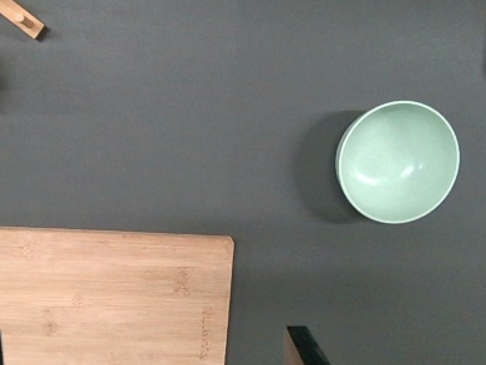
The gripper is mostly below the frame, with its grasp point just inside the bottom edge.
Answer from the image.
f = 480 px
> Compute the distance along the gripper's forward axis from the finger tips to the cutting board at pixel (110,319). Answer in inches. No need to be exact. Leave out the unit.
16
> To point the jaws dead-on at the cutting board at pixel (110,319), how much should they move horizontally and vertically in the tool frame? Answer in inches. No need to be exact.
left by 3 and down by 6
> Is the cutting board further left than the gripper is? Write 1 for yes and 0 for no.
1
